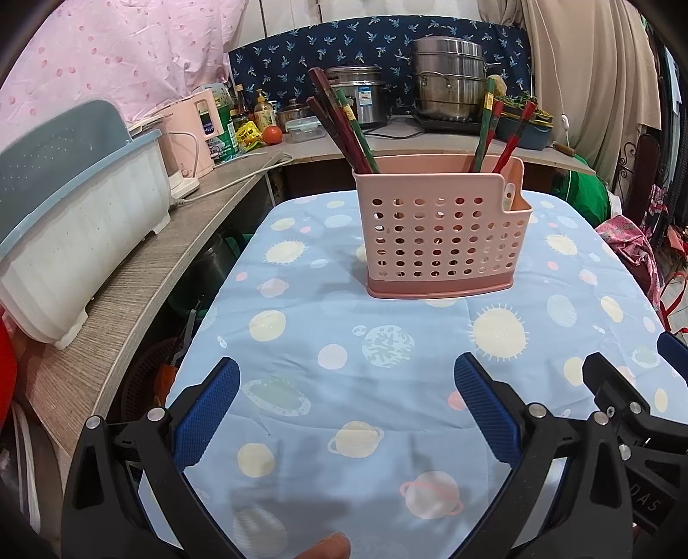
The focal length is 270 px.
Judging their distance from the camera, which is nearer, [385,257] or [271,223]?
[385,257]

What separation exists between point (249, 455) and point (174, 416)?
0.562 feet

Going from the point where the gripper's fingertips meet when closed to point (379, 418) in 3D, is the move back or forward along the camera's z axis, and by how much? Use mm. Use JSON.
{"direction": "forward", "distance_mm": 71}

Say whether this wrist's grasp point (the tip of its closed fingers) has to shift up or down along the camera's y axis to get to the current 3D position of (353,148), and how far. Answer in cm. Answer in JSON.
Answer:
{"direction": "up", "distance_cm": 14.4}

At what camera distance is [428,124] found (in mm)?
778

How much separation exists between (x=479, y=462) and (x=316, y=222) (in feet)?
1.395

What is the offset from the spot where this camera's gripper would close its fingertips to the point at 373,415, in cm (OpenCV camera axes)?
(2.5, 8.2, 7.5)

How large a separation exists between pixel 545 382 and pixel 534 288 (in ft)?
0.426

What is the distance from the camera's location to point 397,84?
968mm

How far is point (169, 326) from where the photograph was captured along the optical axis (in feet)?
1.926

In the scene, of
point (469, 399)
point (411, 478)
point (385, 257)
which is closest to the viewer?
point (469, 399)

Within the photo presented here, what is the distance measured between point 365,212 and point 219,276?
497mm

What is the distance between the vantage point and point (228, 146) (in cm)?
73.9

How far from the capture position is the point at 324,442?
19.1 cm

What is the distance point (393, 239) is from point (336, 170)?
650 millimetres

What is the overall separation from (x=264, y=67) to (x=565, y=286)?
1395 mm

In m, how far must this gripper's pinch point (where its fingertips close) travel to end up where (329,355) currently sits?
0.134

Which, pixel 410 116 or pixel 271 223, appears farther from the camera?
pixel 410 116

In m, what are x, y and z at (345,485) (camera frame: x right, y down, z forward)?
(0.000, 0.162, 0.161)

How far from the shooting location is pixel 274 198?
0.830 meters

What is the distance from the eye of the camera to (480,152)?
8.89 inches

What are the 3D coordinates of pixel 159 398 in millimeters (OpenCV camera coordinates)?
(-323, 209, 343)

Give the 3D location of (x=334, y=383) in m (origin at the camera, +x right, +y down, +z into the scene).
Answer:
(-0.009, 0.097, 0.233)

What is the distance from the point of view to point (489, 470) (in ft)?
0.479

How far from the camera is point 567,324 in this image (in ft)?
0.730

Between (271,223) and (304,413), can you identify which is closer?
(304,413)

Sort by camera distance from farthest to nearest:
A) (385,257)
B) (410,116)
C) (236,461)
(410,116), (385,257), (236,461)
